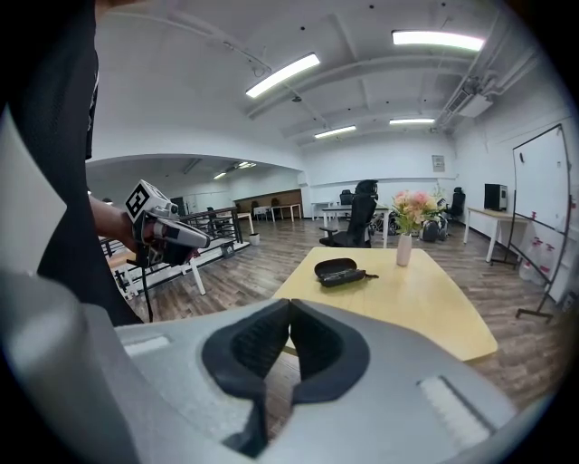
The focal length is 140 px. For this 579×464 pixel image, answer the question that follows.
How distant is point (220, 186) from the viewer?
21.074ft

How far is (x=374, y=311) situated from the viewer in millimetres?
295

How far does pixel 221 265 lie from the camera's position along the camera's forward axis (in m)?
2.391

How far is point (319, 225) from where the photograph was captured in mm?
4813

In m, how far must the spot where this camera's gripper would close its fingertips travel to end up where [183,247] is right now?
0.224

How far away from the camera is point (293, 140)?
4.890 metres

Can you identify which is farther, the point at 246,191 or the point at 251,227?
the point at 246,191

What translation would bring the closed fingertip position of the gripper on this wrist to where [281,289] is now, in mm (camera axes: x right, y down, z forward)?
(-23, 151, 348)

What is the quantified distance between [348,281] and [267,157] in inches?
170.44

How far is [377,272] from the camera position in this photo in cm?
46.9

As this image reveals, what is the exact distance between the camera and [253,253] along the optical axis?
2.846 m

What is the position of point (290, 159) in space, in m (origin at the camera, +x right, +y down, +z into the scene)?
(0.015, -2.732, 4.802)

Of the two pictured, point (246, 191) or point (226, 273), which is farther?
point (246, 191)

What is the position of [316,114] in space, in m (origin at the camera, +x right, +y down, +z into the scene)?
(0.727, -3.291, 3.122)

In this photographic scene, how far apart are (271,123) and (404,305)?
5153 mm

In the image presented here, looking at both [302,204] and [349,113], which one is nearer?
[349,113]

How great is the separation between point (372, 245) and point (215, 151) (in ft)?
12.943

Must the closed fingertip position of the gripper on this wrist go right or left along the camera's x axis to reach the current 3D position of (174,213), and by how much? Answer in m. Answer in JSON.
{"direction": "left", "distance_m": 0.248}

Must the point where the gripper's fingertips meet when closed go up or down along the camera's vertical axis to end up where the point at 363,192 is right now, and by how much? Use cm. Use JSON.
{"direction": "up", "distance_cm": 46.3}

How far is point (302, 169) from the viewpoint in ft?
17.950

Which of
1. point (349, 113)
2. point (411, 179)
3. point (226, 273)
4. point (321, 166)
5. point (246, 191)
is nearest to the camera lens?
point (226, 273)

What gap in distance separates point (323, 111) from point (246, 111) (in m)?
2.248

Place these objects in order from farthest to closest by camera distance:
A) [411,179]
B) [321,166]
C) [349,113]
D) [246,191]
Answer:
[246,191]
[321,166]
[411,179]
[349,113]

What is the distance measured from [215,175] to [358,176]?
6.590 m

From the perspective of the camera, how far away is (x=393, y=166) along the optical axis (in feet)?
12.405

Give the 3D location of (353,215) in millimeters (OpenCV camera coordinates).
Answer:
(658, -167, 1347)

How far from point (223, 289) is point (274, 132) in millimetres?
4778
